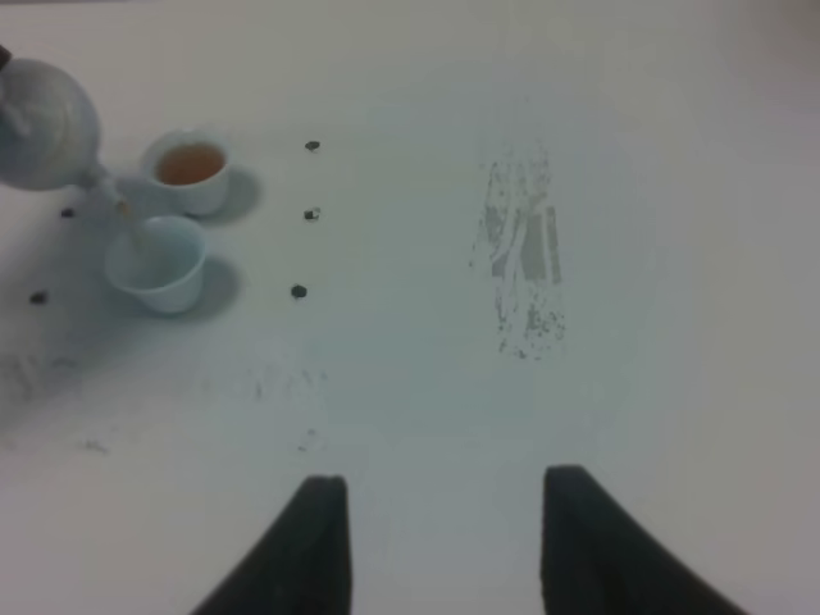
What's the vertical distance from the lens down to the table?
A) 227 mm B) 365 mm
B) 365 mm
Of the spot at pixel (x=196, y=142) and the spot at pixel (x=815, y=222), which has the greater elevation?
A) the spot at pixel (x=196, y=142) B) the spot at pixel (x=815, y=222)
A) the spot at pixel (x=196, y=142)
